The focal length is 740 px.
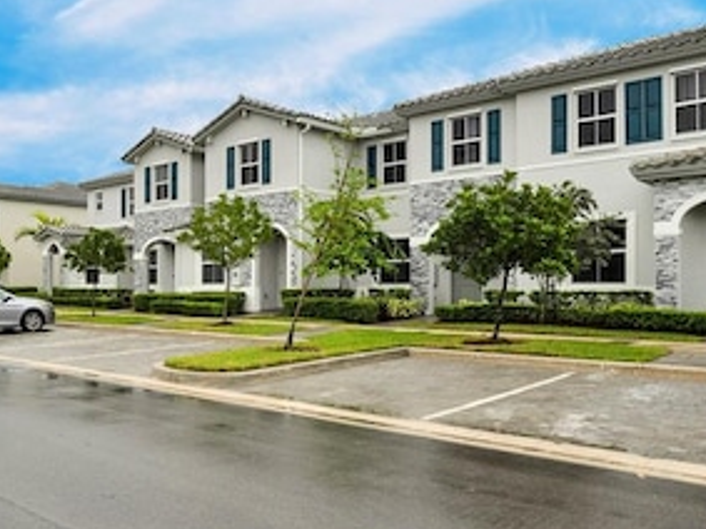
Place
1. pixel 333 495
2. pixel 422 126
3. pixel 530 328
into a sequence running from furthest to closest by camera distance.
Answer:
pixel 422 126
pixel 530 328
pixel 333 495

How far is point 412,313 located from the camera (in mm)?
24597

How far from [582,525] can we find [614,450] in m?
2.60

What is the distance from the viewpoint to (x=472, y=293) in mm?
25949

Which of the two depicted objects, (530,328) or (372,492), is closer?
(372,492)

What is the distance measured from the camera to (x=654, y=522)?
5.83 meters

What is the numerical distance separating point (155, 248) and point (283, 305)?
839cm

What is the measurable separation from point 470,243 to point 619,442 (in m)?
9.03

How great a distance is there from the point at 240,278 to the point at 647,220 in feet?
47.9

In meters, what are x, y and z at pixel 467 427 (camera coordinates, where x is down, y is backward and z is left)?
(1.93, -9.06, -1.29)

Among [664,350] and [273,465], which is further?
[664,350]

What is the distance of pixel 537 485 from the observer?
6746 mm

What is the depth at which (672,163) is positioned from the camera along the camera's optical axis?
19613mm

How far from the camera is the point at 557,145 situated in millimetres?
23274

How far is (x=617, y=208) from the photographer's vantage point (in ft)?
72.3

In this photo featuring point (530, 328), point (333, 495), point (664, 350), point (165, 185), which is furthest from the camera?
point (165, 185)

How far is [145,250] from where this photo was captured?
1322 inches

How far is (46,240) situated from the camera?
39.3 meters

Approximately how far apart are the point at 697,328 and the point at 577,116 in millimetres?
7520

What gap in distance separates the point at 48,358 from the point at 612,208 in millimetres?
15584

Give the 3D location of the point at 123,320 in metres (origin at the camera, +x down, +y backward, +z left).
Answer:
(2.03, -25.70, 8.32)

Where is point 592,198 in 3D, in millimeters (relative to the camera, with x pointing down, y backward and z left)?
(-1790, -22147, -6383)
